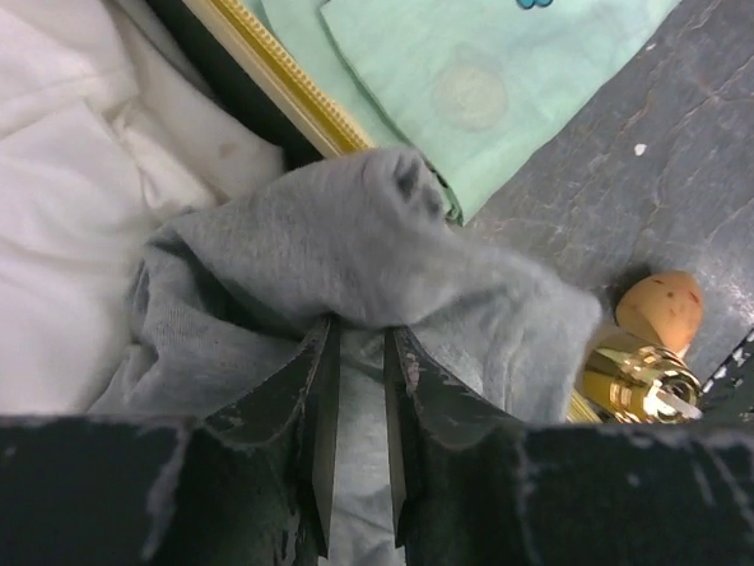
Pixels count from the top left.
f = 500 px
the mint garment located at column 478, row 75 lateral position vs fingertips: right 55 mm
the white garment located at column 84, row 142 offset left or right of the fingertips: left 86 mm
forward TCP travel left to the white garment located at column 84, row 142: 47 mm
